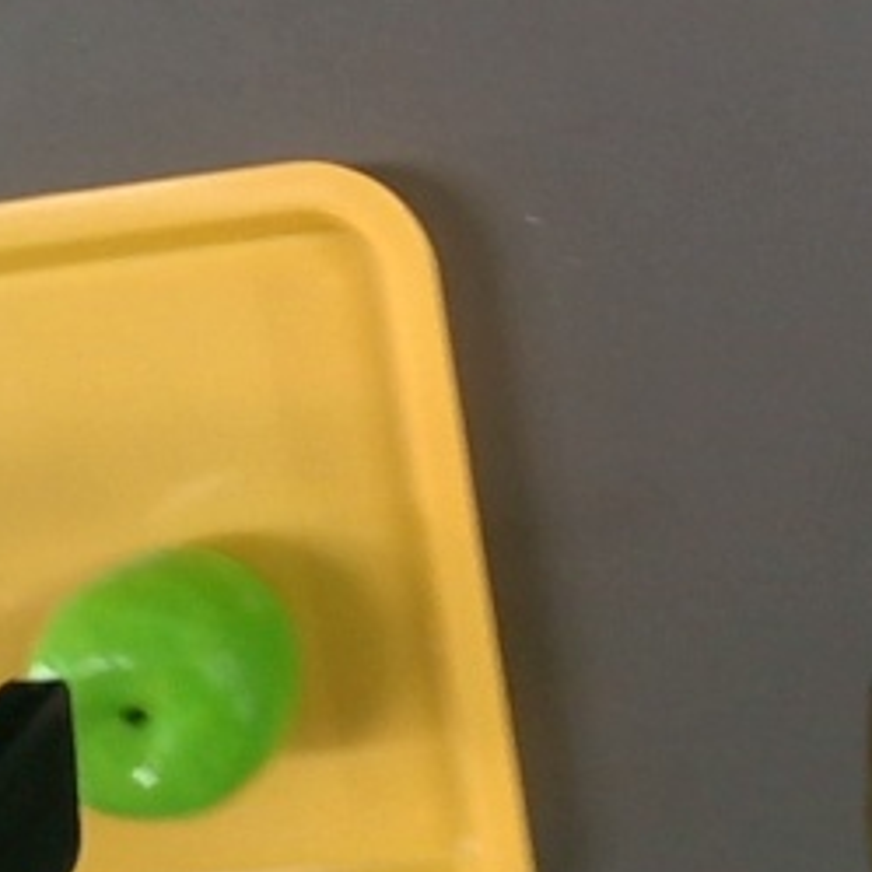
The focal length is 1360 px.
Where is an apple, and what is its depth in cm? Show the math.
Position in the image: (169, 649)
Opposite edges: (130, 566), (224, 801)
Span in the image = √((224 − 130)² + (801 − 566)²) = 253 px
Real span ≈ 7.2 cm
Depth = focal length × real span / span in the image = 1360 × 7.2 / 253 = 38.7 cm
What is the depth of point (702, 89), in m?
0.411
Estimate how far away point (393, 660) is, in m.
0.443
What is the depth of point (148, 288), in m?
0.427
